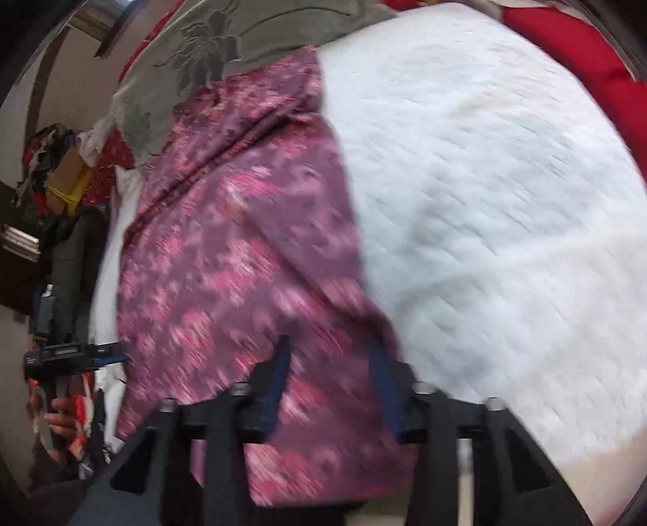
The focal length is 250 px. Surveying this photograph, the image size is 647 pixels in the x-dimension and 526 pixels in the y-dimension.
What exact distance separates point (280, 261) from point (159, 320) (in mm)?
185

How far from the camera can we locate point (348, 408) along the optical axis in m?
0.128

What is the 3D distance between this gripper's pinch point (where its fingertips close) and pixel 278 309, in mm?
47

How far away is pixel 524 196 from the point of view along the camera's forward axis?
101mm

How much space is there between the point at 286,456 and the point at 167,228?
0.923ft

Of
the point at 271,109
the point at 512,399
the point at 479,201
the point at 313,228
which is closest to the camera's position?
the point at 512,399

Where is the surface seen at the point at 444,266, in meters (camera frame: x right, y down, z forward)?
(0.060, -0.005, 0.119)

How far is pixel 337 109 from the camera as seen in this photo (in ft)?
0.622

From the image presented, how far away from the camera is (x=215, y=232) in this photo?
20.8 centimetres

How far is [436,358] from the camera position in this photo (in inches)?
4.49

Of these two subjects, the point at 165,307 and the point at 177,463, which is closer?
the point at 177,463

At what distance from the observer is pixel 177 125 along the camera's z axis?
0.335m

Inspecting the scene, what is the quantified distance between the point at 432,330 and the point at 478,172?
0.094 meters

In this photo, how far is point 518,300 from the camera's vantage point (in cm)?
9.7

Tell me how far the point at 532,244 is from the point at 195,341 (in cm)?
26.0

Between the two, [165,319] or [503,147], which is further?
[165,319]

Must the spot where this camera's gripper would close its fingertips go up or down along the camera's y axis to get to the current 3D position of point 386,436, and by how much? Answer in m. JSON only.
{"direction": "down", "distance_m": 0.052}

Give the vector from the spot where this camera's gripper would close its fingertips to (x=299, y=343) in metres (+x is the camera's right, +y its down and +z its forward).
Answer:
(-0.019, 0.004, 0.018)

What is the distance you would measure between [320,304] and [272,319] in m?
0.037

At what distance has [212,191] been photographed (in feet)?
0.726

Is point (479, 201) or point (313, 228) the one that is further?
point (313, 228)

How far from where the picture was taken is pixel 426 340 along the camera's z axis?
0.387 feet

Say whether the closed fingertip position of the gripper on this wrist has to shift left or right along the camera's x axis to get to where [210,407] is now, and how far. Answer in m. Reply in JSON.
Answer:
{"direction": "left", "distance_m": 0.040}

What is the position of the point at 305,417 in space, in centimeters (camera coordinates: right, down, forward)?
(-1.4, 8.8, 13.8)

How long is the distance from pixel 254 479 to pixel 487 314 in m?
0.199

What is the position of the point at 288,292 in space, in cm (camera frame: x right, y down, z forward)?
(-2.5, 1.0, 16.0)

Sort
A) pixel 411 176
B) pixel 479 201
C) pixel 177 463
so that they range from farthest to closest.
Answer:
pixel 411 176, pixel 479 201, pixel 177 463
